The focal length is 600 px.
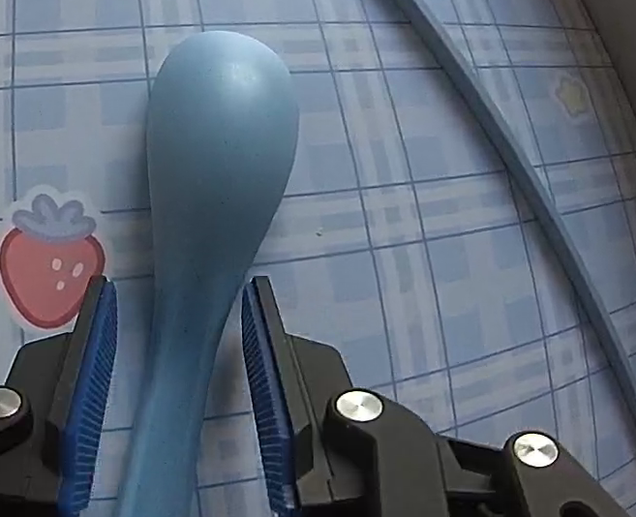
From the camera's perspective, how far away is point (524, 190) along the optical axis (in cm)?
17.2

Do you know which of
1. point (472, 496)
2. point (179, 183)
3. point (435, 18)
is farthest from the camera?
point (435, 18)

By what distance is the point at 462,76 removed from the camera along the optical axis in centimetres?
17.0

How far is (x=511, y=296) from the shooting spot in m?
0.165

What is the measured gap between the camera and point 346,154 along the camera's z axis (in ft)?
0.509

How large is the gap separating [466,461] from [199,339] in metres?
0.064

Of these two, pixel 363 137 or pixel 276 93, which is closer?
pixel 276 93

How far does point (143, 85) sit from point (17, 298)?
6.2 centimetres

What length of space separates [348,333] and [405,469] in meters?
0.071

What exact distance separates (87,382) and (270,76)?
3.10 inches

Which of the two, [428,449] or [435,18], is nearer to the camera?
[428,449]

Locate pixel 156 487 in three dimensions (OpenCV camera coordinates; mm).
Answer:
(-31, 49, 116)

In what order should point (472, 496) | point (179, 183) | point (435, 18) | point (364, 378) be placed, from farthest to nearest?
point (435, 18) → point (364, 378) → point (179, 183) → point (472, 496)

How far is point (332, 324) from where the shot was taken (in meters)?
0.145

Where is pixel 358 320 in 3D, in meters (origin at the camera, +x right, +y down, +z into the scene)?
(0.010, 0.015, 0.147)

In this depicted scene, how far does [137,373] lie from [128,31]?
0.285 ft

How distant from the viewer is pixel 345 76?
0.160 metres

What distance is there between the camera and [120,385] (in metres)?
0.125

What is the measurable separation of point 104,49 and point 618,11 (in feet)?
0.602

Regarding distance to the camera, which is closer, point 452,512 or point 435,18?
point 452,512

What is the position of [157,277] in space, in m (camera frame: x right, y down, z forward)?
(-0.035, 0.004, 0.126)

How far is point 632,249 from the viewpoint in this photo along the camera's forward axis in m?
0.186

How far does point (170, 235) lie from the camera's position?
0.123m
